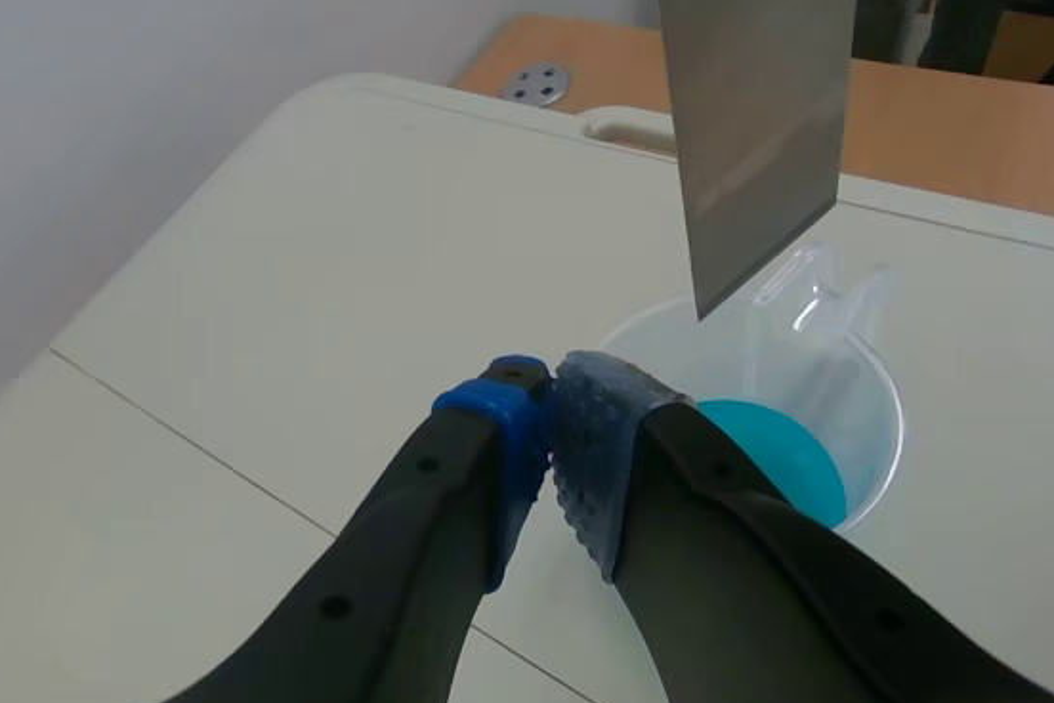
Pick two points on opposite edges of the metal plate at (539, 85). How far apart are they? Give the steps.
True span ~ 6.9 cm
Edge pixels: (506, 85), (568, 85)
Span in the image = 568 - 506 = 62 px
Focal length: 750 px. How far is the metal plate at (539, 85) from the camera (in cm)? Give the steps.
Depth = focal length * true span / span in the image = 750 * 6.9 / 62 = 83.5 cm
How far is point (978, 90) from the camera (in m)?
0.622
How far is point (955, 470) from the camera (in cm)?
27.1
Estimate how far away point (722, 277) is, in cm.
16.8
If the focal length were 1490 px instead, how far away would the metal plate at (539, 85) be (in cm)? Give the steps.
Depth = focal length * true span / span in the image = 1490 * 6.9 / 62 = 165.8 cm
